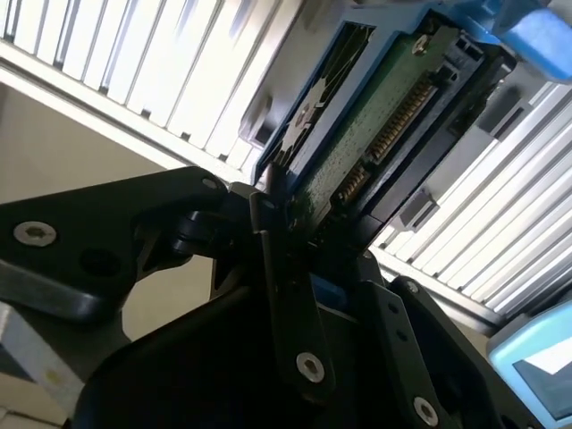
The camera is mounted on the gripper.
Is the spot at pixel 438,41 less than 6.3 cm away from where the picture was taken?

Nope

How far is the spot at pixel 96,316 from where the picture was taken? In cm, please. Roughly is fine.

6 cm, roughly.

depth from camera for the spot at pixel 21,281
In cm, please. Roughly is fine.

I'd estimate 6 cm.

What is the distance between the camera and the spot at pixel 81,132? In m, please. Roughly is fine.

1.21 m from the camera.

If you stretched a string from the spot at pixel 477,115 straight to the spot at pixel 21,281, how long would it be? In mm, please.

About 111 mm.

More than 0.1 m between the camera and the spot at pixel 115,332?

Nope

